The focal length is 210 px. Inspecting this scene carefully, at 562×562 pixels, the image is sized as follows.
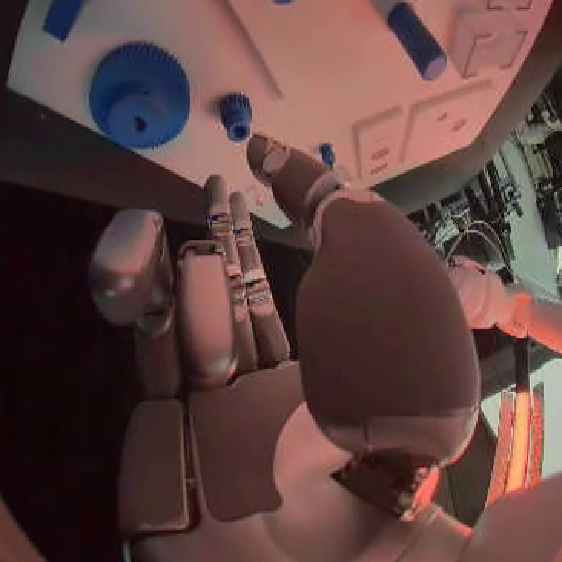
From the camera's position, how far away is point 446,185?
0.420 m

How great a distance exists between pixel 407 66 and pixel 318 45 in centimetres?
8.7

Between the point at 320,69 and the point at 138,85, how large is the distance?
0.112m

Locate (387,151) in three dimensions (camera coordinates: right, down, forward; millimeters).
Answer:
(132, -126, 212)

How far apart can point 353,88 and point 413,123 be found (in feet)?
0.311

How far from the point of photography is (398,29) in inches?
2.54

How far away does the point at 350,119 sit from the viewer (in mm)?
163

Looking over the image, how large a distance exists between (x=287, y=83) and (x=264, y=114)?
0.104 ft

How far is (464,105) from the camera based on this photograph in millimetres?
139

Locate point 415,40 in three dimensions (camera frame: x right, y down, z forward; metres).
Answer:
(0.067, -0.095, 0.060)

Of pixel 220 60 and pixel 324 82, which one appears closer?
pixel 220 60

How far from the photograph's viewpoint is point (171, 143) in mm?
136

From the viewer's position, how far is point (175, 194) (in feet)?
0.657

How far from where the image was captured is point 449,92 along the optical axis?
0.432 ft

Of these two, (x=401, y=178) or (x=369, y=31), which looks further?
(x=401, y=178)

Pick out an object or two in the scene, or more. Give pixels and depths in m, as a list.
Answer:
- small toothed blue knob (237, 115): 0.114 m
- blue gear (138, 97): 0.074 m

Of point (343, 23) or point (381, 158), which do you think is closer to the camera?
point (343, 23)

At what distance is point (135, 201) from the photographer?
0.605 ft
